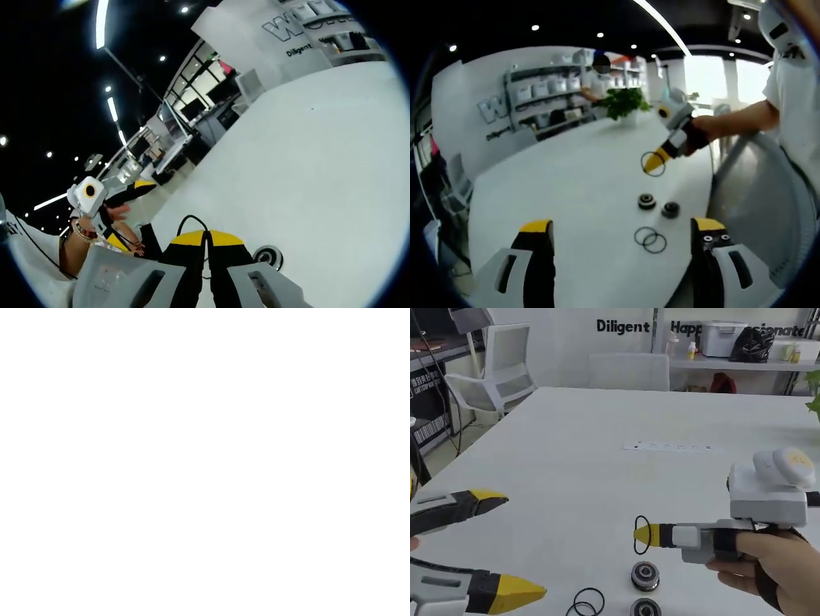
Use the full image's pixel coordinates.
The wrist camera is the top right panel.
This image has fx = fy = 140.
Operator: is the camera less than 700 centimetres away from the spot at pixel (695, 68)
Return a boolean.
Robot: true
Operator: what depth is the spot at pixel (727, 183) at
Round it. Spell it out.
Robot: twenty-eight centimetres
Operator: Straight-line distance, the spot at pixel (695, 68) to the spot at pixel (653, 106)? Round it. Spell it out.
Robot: three hundred fifty-nine centimetres
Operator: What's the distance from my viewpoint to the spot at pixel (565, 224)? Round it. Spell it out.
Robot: twenty-seven centimetres
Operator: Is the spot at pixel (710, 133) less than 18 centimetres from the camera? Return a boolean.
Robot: false
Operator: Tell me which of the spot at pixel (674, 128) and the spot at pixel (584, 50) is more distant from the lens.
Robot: the spot at pixel (584, 50)
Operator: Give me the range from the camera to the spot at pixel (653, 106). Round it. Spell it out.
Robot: one hundred ninety-eight centimetres
